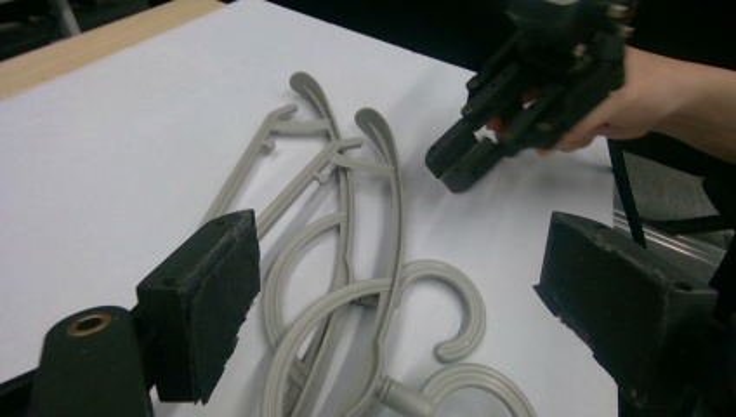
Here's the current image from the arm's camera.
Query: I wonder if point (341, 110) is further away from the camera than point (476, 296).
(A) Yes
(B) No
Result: (A)
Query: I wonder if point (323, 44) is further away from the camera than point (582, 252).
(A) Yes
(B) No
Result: (A)
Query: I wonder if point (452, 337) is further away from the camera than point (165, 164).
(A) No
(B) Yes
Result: (A)
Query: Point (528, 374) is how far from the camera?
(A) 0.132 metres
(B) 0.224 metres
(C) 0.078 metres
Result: (B)
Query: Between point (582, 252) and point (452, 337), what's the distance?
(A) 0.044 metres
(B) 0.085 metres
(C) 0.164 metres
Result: (C)
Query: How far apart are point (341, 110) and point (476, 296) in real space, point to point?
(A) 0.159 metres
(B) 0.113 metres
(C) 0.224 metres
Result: (C)
